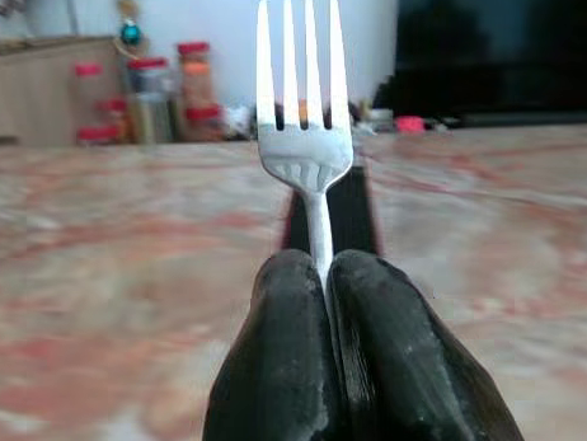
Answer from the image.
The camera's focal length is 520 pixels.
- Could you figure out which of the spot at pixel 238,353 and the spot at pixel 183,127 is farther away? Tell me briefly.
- The spot at pixel 183,127, by depth.
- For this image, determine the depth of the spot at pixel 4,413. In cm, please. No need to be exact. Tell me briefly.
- Around 27 cm.
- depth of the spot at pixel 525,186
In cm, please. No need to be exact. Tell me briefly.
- 56 cm from the camera.
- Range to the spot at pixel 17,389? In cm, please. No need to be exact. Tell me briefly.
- 29 cm from the camera.
